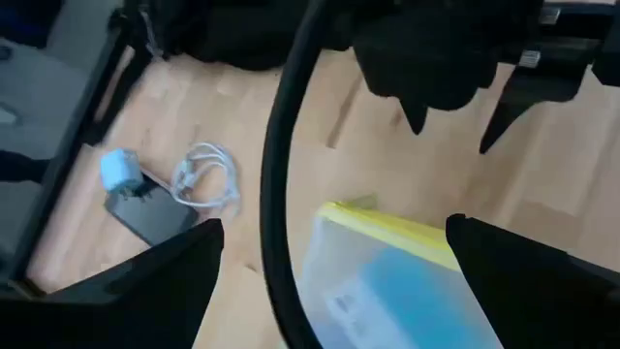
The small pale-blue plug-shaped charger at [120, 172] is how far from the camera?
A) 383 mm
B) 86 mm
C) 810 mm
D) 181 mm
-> A) 383 mm
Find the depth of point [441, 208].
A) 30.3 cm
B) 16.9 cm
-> A) 30.3 cm
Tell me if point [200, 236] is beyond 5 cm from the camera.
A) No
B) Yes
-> B) Yes
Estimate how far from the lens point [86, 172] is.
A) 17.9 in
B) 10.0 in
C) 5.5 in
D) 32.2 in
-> A) 17.9 in
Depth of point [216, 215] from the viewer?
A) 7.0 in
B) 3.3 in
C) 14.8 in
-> C) 14.8 in
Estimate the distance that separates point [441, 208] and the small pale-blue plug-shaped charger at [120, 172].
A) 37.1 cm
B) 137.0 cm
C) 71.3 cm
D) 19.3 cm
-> A) 37.1 cm
